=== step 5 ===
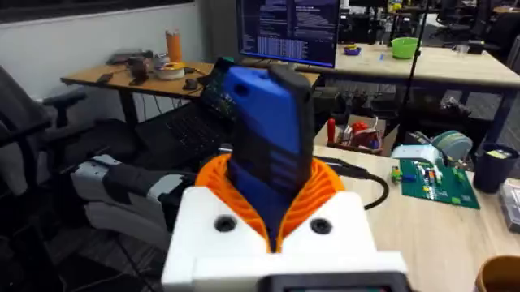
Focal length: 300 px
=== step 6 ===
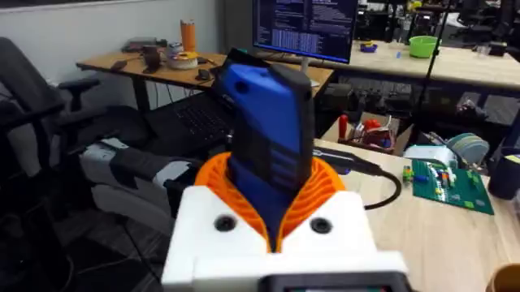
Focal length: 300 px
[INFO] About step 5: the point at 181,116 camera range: 112.0 cm
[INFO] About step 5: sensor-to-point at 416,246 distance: 57.2 cm
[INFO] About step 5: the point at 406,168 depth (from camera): 79.5 cm
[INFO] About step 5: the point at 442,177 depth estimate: 75.8 cm
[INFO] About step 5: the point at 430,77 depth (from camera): 193.2 cm
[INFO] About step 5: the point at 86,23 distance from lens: 214.7 cm
